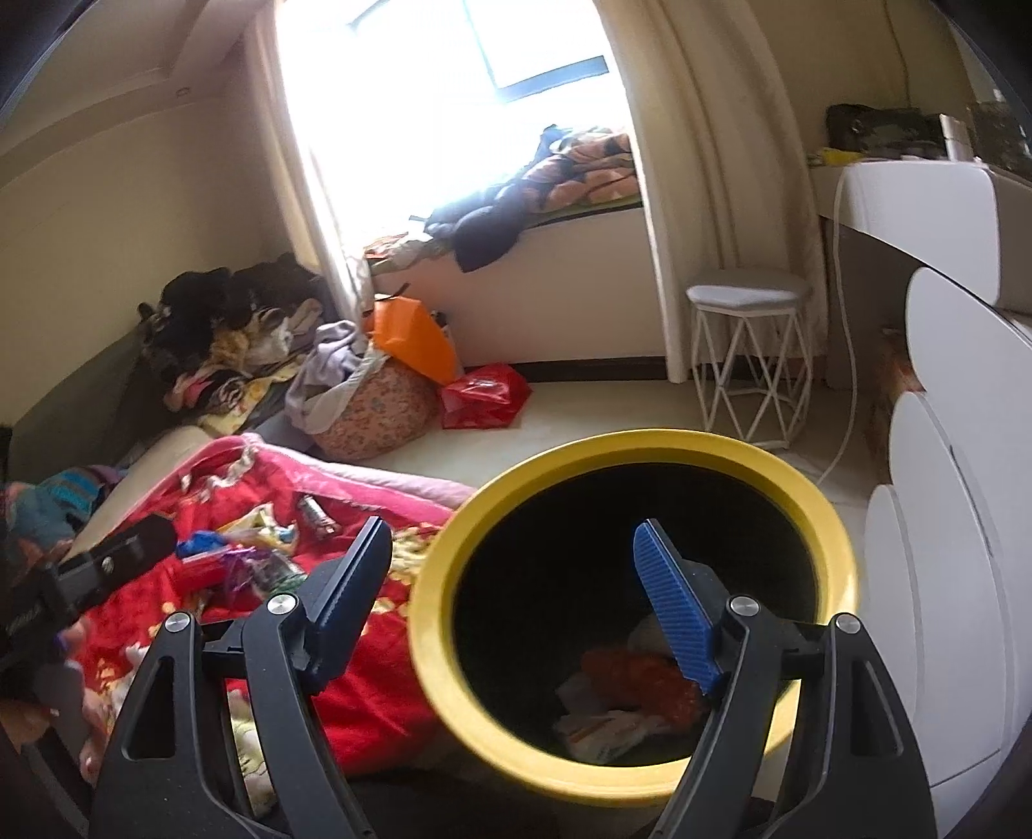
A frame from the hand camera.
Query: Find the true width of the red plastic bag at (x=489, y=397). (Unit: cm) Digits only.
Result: 35.1
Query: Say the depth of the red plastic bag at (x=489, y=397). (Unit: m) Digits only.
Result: 1.465
